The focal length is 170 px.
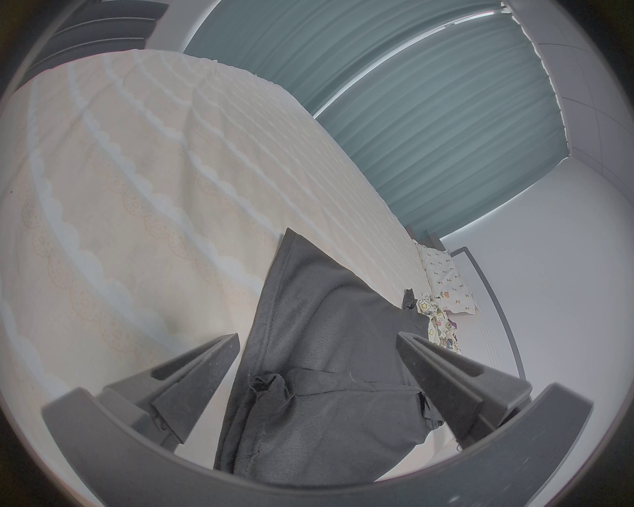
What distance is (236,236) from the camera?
0.161 meters

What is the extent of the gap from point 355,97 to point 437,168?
0.930 metres

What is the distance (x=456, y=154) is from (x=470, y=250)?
939mm

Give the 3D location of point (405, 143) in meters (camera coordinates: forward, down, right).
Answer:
(1.191, -0.930, 0.748)

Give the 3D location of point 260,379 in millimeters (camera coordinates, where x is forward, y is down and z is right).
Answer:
(109, 95, -43)

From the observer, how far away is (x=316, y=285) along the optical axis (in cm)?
19.9

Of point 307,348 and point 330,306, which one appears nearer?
point 307,348

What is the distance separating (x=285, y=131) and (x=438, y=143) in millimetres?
1456

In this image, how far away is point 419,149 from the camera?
47.05 inches

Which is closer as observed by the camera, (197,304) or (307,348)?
(197,304)

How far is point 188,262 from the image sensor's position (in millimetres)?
114

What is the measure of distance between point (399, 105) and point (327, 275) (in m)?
1.560

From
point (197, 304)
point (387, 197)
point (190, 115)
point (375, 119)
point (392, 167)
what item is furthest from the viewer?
point (387, 197)

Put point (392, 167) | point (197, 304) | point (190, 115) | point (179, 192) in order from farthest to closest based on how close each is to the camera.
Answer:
point (392, 167), point (190, 115), point (179, 192), point (197, 304)

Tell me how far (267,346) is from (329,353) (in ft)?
0.245

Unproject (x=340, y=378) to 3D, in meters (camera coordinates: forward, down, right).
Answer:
(0.161, 0.136, 0.026)

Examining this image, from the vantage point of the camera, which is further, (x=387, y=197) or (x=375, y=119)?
(x=387, y=197)

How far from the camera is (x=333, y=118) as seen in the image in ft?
3.830

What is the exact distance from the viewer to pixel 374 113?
1085 mm

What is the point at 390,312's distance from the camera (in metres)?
0.338

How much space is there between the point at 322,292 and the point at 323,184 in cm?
30.3

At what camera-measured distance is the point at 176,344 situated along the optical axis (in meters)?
0.084

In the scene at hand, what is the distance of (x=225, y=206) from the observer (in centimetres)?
16.6
